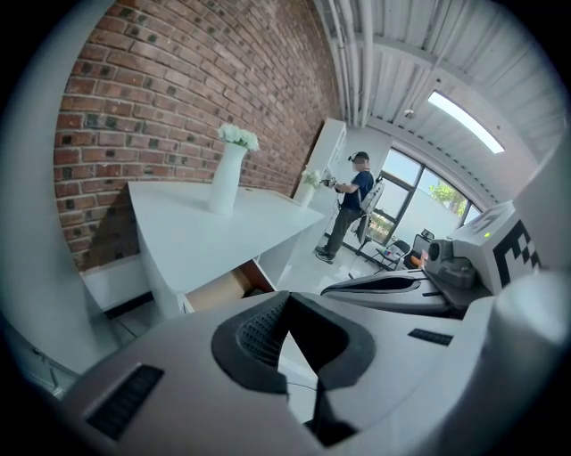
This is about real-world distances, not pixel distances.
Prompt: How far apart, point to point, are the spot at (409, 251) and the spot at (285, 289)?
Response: Roughly 253 cm.

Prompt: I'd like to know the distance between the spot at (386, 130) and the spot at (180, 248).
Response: Roughly 358 cm.

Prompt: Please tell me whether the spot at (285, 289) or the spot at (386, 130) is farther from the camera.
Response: The spot at (386, 130).

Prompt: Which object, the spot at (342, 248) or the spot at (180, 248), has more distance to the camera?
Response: The spot at (342, 248).

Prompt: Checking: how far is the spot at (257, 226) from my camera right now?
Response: Roughly 48 cm.

